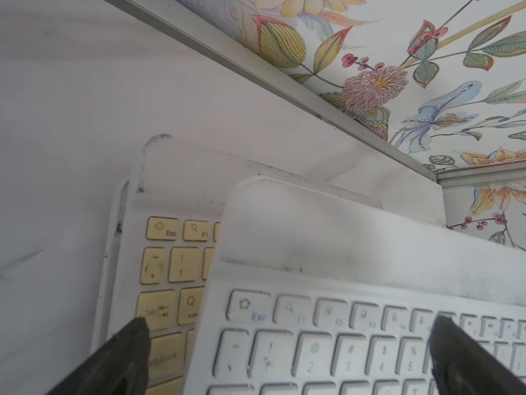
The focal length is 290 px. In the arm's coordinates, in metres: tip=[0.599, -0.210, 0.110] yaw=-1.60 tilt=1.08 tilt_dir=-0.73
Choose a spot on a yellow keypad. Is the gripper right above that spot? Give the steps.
Yellow keypad: pixel (155, 303)
Where the gripper would land: (285, 332)
Gap right in the picture ≈ -0.023 m
Gap up in the picture ≈ 0.007 m
Picture right, in the arm's axes = (cos(yaw), sin(yaw)) = (cos(-1.60), sin(-1.60)) = (-0.029, -1.000)
Picture up, in the arm's axes = (-sin(yaw), cos(yaw)) = (1.000, -0.029)
Move = gap right · picture right + gap up · picture up = -0.023 · (-0.029, -1.000) + 0.007 · (1.000, -0.029) = (0.008, 0.023) m
Target = tip + move = (0.599, -0.210) + (0.008, 0.023) = (0.607, -0.187) m
Distance to move = √(0.008² + 0.023²) = 0.024 m
Lined up (within 0.02 m)? 0.024 ≥ 0.02, so no
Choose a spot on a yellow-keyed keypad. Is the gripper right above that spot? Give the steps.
Yellow-keyed keypad: pixel (186, 257)
Where the gripper would land: (285, 332)
Gap right in the picture ≈ -0.014 m
Gap up in the picture ≈ 0.024 m
Picture right, in the arm's axes = (cos(yaw), sin(yaw)) = (cos(-1.60), sin(-1.60)) = (-0.029, -1.000)
Picture up, in the arm's axes = (-sin(yaw), cos(yaw)) = (1.000, -0.029)
Move = gap right · picture right + gap up · picture up = -0.014 · (-0.029, -1.000) + 0.024 · (1.000, -0.029) = (0.024, 0.013) m
Target = tip + move = (0.599, -0.210) + (0.024, 0.013) = (0.623, -0.197) m
Distance to move = √(0.024² + 0.013²) = 0.027 m
Lined up (within 0.02 m)? 0.027 ≥ 0.02, so no
